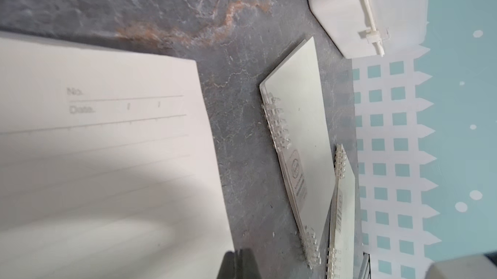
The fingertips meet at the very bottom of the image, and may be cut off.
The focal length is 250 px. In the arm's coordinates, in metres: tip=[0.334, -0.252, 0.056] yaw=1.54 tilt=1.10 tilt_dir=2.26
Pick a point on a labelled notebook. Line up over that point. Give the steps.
Labelled notebook: pixel (56, 235)
Going straight down, the gripper lands at: (164, 248)
Error right in the picture ≈ -0.046 m
Error up in the picture ≈ 0.015 m
Picture right, in the arm's axes = (cos(yaw), sin(yaw)) = (cos(1.54), sin(1.54)) = (0.031, 1.000)
Picture up, in the arm's axes = (-sin(yaw), cos(yaw)) = (-1.000, 0.031)
Move = error right · picture right + error up · picture up = -0.046 · (0.031, 1.000) + 0.015 · (-1.000, 0.031) = (-0.016, -0.046) m
Goal = tip + move = (0.334, -0.252) + (-0.016, -0.046) = (0.318, -0.298) m
Length of the move = √((-0.016)² + (-0.046)²) = 0.049 m
Lined up before moving (within 0.02 m)? 0.049 ≥ 0.02, so no
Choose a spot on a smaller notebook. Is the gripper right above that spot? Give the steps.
Smaller notebook: pixel (342, 229)
Going straight down, the gripper lands at: (164, 248)
Error right in the picture ≈ 0.345 m
Error up in the picture ≈ -0.051 m (measured in the arm's xy plane; from this camera angle, the point appears above the landing spot)
Picture right, in the arm's axes = (cos(yaw), sin(yaw)) = (cos(1.54), sin(1.54)) = (0.031, 1.000)
Picture up, in the arm's axes = (-sin(yaw), cos(yaw)) = (-1.000, 0.031)
Move = error right · picture right + error up · picture up = 0.345 · (0.031, 1.000) + (-0.051) · (-1.000, 0.031) = (0.062, 0.343) m
Goal = tip + move = (0.334, -0.252) + (0.062, 0.343) = (0.396, 0.091) m
Length of the move = √(0.062² + 0.343²) = 0.349 m
Lined up (within 0.02 m)? 0.349 ≥ 0.02, so no
